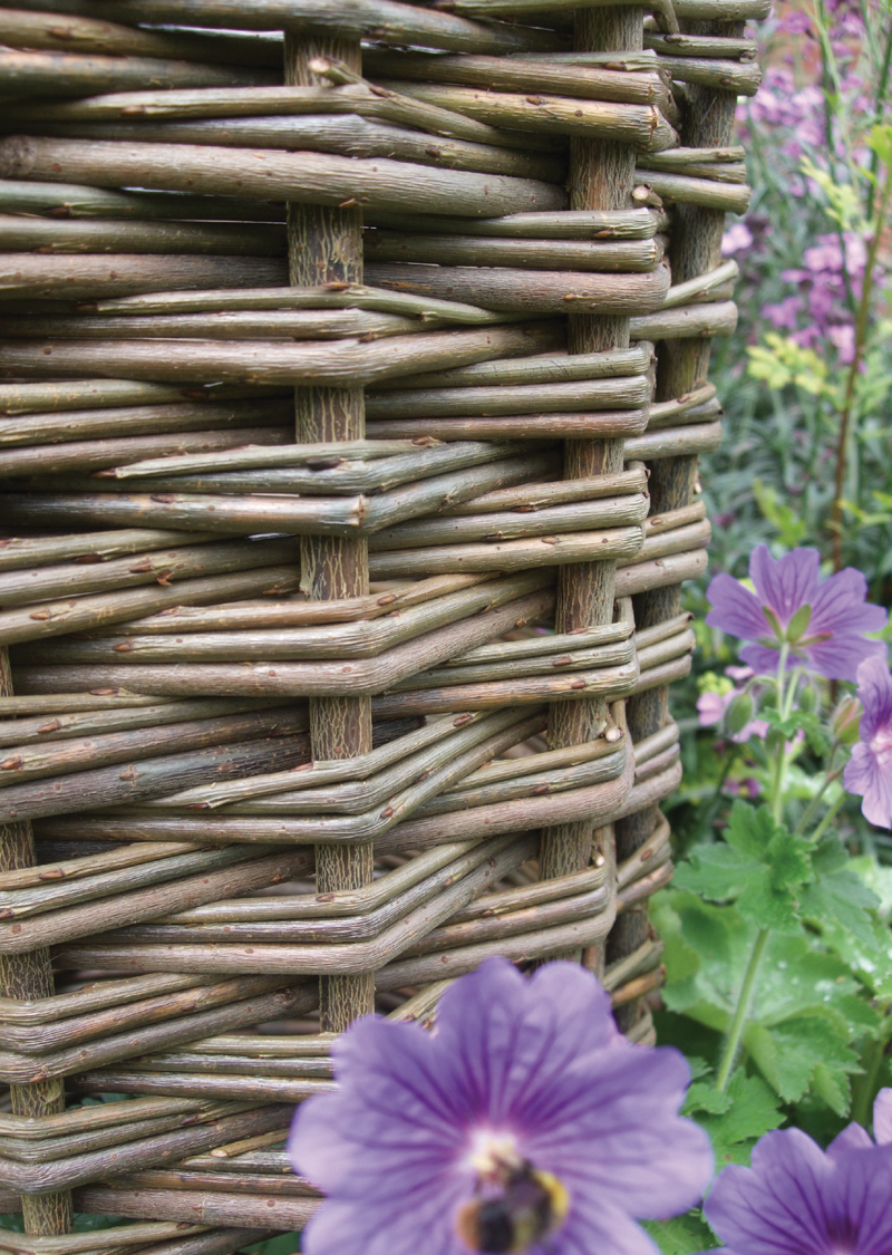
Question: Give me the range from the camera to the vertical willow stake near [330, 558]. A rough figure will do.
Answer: 0.35 m

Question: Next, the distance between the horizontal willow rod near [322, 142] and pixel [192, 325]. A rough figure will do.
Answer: 0.05 m

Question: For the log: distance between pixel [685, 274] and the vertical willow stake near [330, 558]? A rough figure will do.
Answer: 0.16 m

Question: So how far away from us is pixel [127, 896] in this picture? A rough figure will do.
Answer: 0.36 m

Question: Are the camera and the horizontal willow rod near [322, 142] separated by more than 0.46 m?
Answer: no

